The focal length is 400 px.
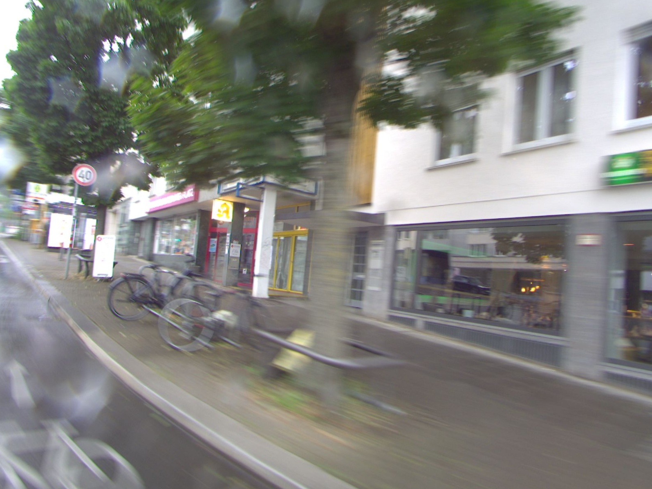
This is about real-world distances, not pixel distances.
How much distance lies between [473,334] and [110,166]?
11.4 meters

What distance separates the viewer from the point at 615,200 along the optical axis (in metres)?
6.86

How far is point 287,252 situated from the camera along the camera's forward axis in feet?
49.8

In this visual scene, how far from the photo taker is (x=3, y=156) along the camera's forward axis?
29256 mm

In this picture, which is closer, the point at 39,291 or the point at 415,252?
the point at 39,291

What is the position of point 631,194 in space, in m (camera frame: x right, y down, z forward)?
(4.98, -0.78, 6.69)

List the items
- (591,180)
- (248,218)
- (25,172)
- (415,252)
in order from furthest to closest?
(25,172), (248,218), (415,252), (591,180)

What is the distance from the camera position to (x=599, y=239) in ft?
22.9

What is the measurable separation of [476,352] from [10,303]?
9151 millimetres

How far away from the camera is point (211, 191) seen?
6.63 m

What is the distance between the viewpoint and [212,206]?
17.0 metres

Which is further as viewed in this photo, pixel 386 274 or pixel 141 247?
pixel 141 247

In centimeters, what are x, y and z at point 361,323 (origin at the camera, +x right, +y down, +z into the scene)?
(89, 188, 993)

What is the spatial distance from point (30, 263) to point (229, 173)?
12.5 m

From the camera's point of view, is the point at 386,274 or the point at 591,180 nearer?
the point at 591,180

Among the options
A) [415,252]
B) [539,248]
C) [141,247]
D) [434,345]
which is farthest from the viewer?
[141,247]

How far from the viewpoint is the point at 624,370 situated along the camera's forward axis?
6.44m

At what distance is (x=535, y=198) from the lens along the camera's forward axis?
788 cm

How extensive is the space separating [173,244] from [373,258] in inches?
530

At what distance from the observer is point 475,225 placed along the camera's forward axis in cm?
883

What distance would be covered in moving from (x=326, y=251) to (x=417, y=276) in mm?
5801

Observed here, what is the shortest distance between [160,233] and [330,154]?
69.5ft

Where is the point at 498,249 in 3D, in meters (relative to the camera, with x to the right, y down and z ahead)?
(5.28, 0.15, 12.47)
